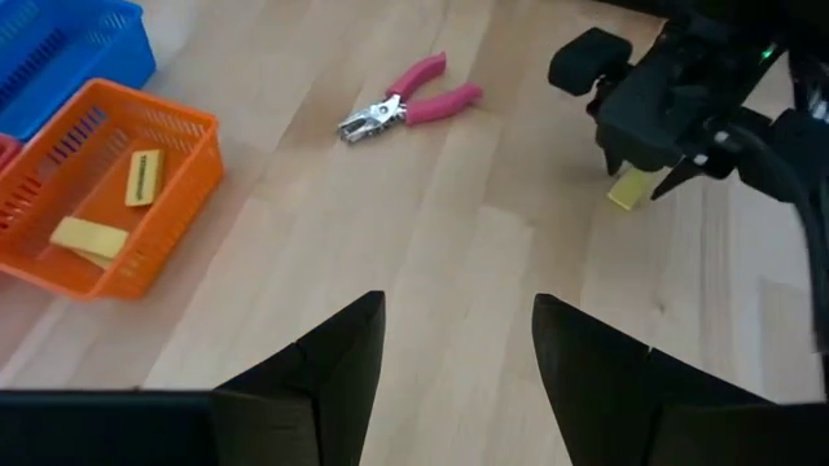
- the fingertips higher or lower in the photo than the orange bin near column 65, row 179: Lower.
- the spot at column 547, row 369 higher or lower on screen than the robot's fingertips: Lower.
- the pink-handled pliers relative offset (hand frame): 4 cm to the left, then 3 cm up, then 30 cm forward.
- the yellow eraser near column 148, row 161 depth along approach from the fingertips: 25 cm.
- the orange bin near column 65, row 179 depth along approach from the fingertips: 22 cm.
